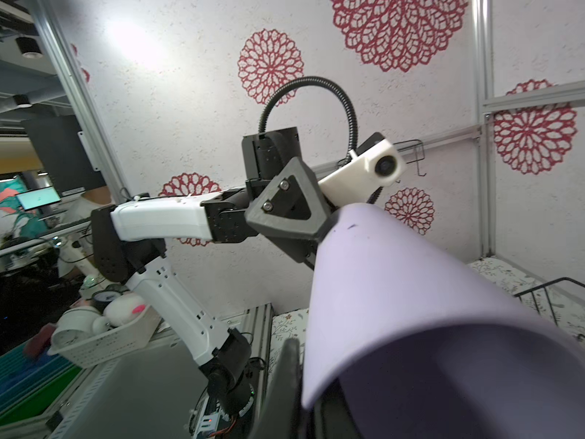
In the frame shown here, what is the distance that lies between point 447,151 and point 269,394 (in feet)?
2.703

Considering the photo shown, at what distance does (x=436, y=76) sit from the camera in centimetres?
65.0

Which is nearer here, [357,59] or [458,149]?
[357,59]

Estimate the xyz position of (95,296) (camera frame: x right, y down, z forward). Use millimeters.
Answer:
(-630, 229, 830)

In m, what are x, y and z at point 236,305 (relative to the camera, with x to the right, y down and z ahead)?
(-0.182, 0.266, 0.831)

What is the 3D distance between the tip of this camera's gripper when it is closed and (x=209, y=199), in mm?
293

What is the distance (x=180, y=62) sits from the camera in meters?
0.632

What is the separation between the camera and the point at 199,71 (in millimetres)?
638

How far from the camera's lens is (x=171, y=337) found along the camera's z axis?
0.795 metres

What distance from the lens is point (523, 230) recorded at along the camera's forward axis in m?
0.638

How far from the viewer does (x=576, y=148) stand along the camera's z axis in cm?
47.2

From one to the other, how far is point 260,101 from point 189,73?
0.616ft

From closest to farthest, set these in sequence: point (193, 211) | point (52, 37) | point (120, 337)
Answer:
point (193, 211) < point (52, 37) < point (120, 337)

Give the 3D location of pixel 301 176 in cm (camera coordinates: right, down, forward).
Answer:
(0.8, -3.1, 19.0)

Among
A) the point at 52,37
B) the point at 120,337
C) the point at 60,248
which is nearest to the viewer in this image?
the point at 52,37

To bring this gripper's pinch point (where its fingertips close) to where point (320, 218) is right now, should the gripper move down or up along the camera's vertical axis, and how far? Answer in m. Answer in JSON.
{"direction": "up", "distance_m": 0.049}

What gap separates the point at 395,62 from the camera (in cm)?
64.0

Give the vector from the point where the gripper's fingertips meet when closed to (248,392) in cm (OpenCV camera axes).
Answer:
(-9.1, 27.5, 40.8)

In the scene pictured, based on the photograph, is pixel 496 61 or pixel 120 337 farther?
pixel 120 337

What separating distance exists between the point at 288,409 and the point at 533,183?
813mm

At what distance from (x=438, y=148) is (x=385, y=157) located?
60.7 centimetres

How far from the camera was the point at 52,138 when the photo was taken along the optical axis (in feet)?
2.444

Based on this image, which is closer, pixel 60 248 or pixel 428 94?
pixel 428 94

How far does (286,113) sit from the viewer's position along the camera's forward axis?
2.195 feet

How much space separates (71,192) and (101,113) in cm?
26.9

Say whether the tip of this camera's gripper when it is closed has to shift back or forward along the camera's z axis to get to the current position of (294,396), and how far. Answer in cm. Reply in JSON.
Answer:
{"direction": "back", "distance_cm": 2.9}

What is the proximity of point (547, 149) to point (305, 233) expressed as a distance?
2.321 ft
